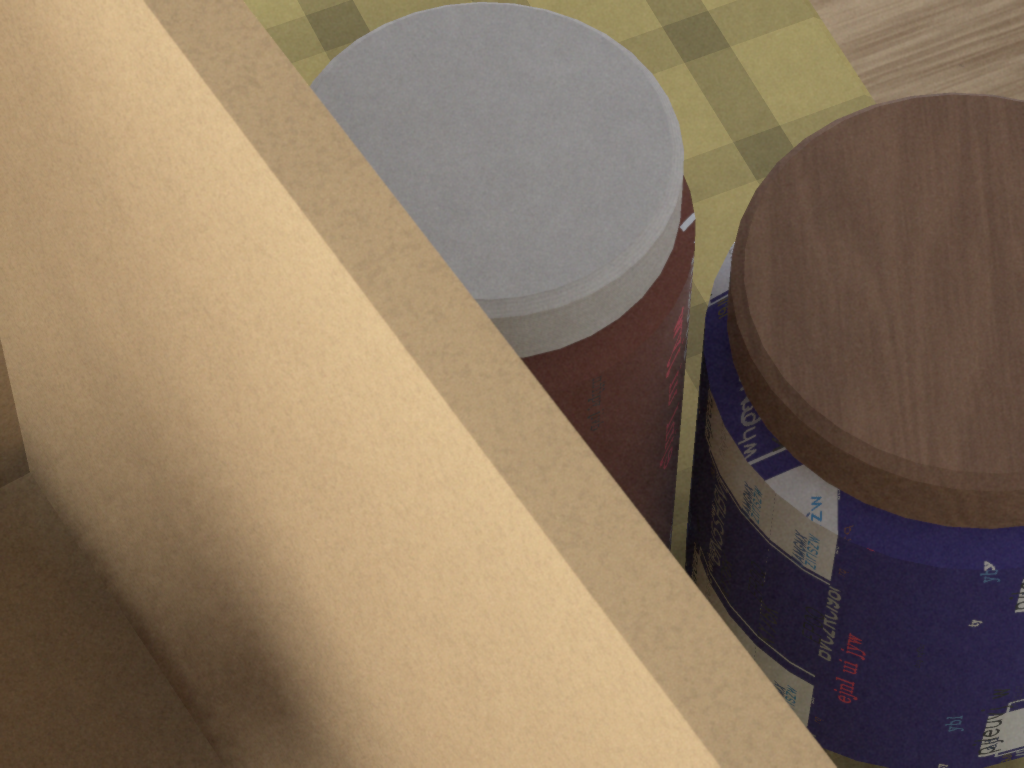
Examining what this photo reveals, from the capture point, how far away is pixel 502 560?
1.247 ft

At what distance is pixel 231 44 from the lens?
39.9 centimetres

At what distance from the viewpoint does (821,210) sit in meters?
0.54

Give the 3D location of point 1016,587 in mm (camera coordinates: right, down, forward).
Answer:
(80, 32, 532)

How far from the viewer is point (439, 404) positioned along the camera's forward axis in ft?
1.22

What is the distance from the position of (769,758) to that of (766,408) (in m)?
0.19

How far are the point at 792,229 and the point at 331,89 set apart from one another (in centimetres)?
7.9

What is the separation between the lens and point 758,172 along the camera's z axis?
66.4cm

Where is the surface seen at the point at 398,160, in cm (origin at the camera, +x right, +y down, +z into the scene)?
(-1.7, -3.4, 50.7)

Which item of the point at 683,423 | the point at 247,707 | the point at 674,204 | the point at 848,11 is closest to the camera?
the point at 674,204

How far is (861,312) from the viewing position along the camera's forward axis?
53.0 centimetres

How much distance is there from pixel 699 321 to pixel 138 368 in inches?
6.76

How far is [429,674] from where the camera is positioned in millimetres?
433

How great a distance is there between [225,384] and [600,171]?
0.258ft

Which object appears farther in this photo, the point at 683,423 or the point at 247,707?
the point at 683,423

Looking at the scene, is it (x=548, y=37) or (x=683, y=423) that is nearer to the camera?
(x=548, y=37)

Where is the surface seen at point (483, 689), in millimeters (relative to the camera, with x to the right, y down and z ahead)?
(-4, 38, 413)

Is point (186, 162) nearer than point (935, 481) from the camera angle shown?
Yes

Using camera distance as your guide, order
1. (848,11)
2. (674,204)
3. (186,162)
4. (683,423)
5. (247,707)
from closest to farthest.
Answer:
(186,162) < (674,204) < (247,707) < (683,423) < (848,11)

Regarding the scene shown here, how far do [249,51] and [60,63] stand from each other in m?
0.06

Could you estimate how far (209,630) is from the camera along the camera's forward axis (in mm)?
544

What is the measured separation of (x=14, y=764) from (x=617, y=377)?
144mm

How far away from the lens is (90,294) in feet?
1.66
